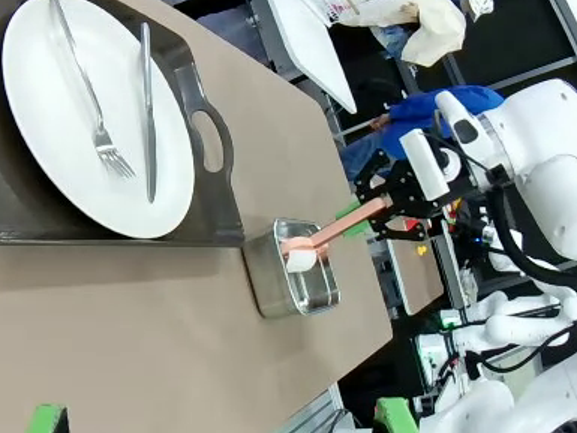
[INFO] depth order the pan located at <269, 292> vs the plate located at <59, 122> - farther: pan
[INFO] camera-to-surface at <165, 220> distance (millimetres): 507
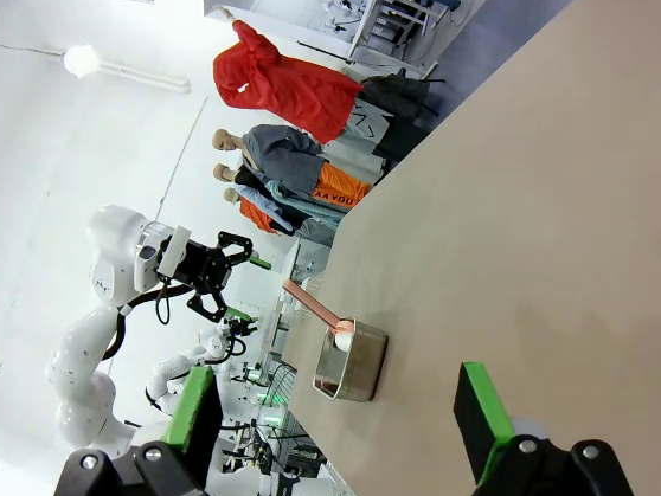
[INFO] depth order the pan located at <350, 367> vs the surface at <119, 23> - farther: surface at <119, 23>
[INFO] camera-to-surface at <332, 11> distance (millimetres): 3491
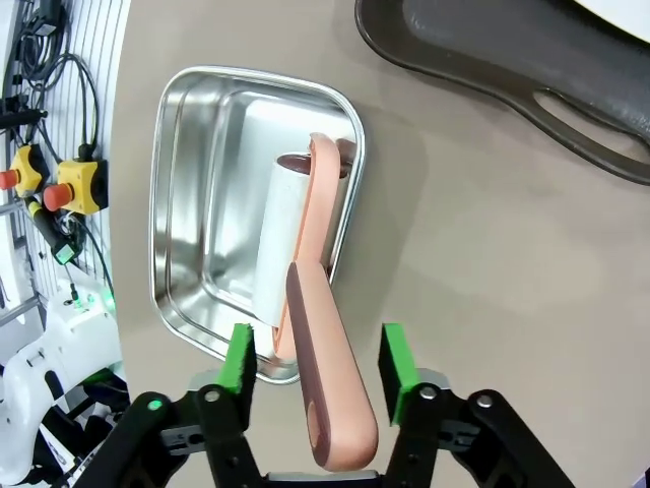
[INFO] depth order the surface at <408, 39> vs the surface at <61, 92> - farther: surface at <61, 92>
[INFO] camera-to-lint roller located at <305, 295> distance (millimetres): 158
